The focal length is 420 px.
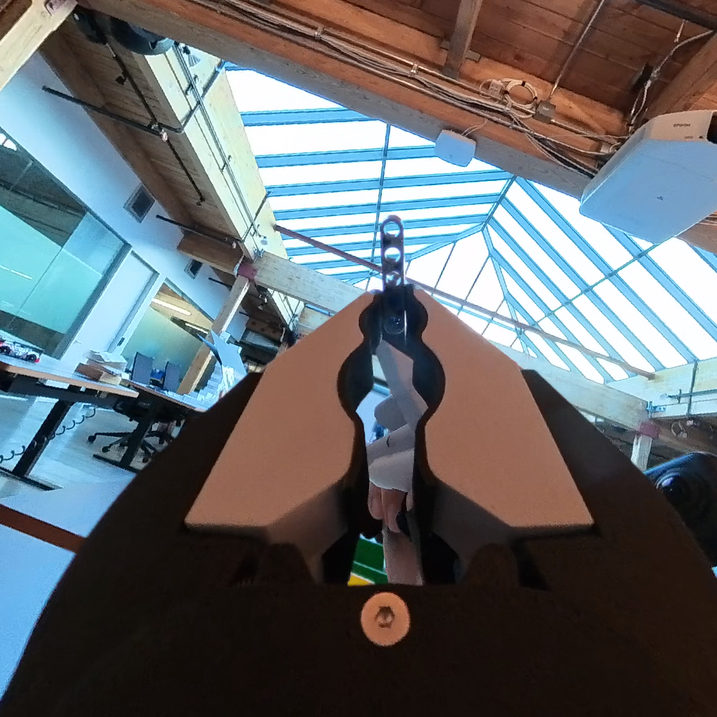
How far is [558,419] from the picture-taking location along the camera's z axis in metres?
0.080

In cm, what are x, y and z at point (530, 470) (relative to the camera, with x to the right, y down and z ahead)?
(3.1, 1.9, 7.1)

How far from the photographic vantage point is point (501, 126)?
2.362 meters

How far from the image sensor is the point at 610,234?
448.0cm

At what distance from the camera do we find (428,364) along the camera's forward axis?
100mm

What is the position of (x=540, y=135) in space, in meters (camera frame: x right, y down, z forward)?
(1.121, -1.360, 2.318)

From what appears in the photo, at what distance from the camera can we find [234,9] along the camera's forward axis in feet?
8.046

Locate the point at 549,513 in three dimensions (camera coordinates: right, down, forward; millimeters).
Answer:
(31, 24, 65)

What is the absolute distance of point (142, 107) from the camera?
461.4 centimetres

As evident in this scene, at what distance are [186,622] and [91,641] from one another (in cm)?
1.3

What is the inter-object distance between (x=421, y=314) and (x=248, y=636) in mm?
83

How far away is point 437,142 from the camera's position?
97.05 inches

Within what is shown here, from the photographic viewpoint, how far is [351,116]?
466.5cm

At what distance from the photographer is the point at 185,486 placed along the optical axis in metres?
0.076

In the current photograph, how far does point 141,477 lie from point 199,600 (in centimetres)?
2.9
